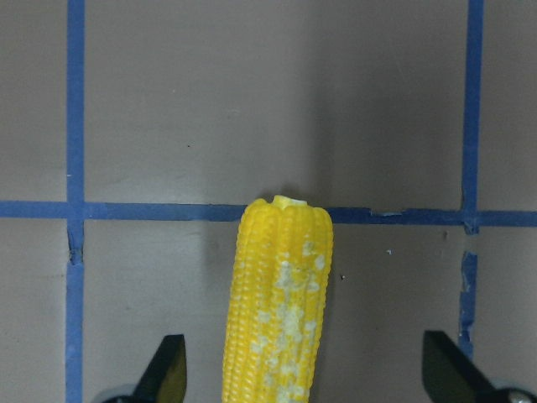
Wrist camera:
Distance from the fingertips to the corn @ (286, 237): 4.6 cm.
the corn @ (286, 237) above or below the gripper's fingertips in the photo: Above.
